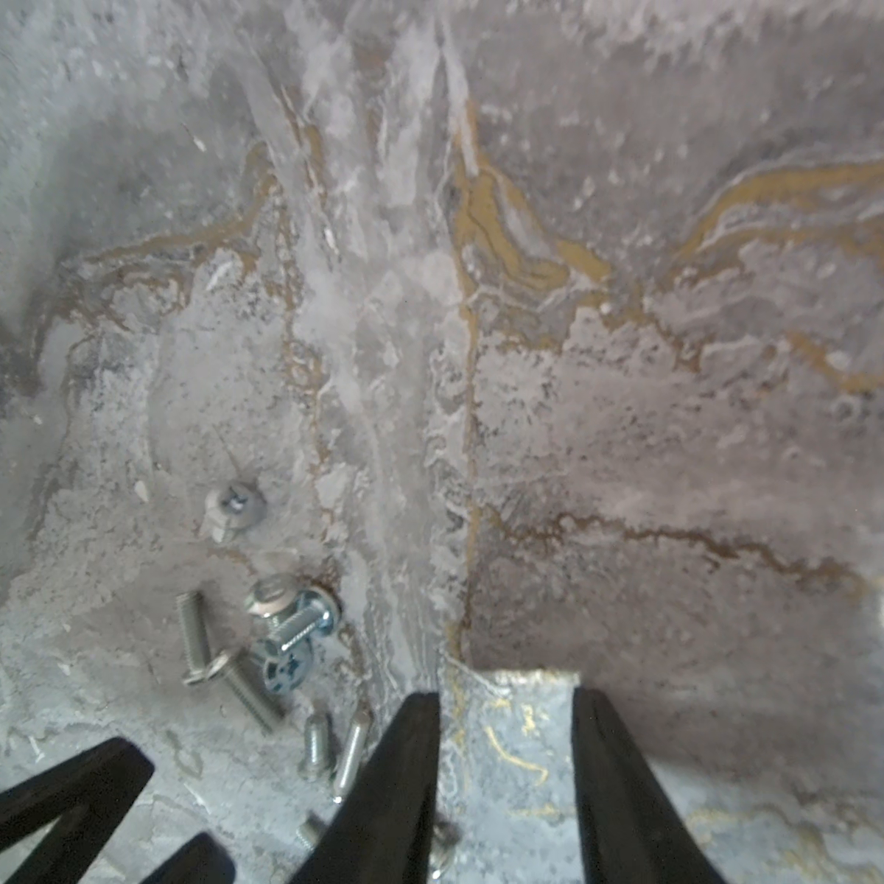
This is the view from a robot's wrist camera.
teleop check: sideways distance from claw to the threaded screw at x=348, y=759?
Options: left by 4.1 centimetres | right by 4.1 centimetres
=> left by 4.1 centimetres
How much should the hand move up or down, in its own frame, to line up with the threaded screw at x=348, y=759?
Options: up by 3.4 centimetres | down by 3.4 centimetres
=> down by 3.4 centimetres
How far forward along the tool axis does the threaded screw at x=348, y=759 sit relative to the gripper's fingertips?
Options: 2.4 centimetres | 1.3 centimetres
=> 1.3 centimetres
